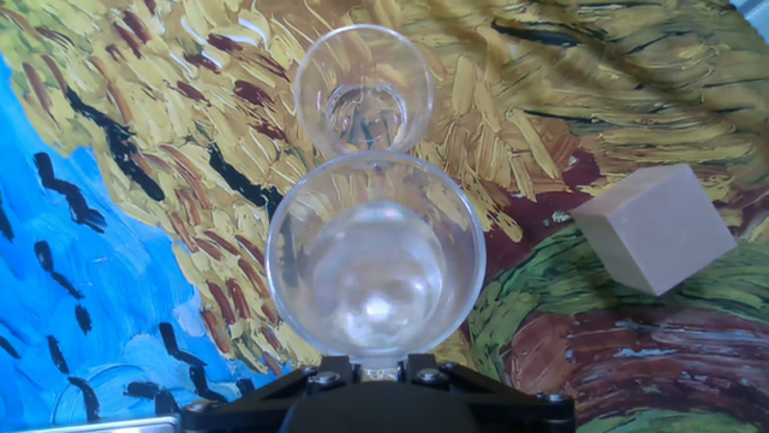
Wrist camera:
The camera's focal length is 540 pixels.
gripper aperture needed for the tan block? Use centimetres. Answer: 7.9 cm
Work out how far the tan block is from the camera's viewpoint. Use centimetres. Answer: 32.7 cm
